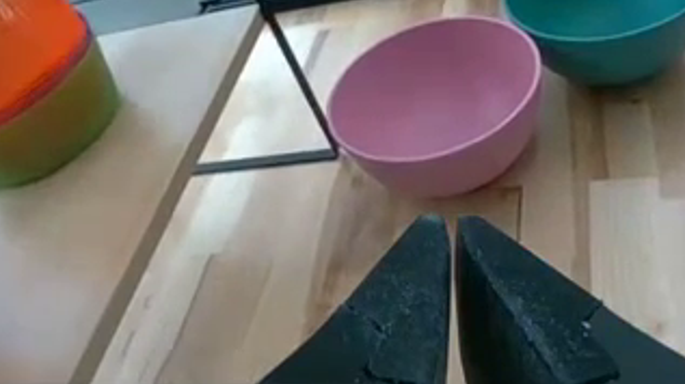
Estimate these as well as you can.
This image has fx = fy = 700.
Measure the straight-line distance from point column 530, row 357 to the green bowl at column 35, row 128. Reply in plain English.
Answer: About 37.1 cm.
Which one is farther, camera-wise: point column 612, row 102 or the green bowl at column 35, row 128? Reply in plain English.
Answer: Point column 612, row 102 is the farther one.
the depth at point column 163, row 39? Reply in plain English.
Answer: 48.2 cm.
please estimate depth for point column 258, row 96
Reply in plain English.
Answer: Estimated at 66.8 cm.
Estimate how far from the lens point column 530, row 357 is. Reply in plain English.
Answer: Estimated at 6.7 cm.
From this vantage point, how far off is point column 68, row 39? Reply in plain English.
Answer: Somewhere near 40.1 cm.
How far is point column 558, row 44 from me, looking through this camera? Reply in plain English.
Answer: Depth: 45.9 cm.
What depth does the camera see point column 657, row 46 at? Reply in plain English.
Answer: It's about 44.5 cm away.
